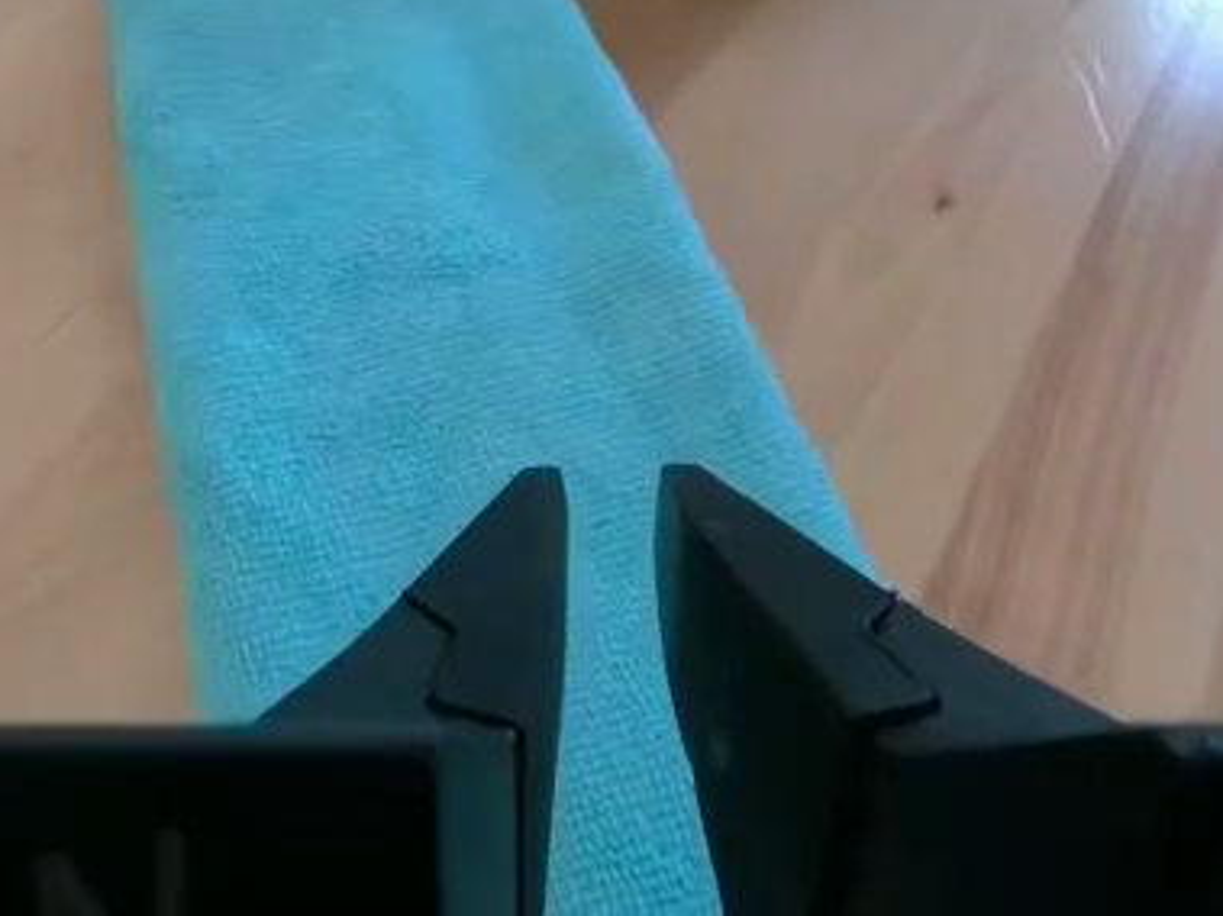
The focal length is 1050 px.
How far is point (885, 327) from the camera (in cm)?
21.3
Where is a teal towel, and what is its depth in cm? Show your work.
Pixel: (440, 304)
Opposite edges: (158, 408), (742, 321)
Apparent size = √((742 − 158)² + (408 − 321)²) = 590 px
Physical size ≈ 11.1 cm
Distance = focal length × physical size ÷ apparent size = 1050 × 11.1 ÷ 590 = 19.8 cm
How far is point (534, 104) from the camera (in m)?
0.232
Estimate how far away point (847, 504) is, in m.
0.190
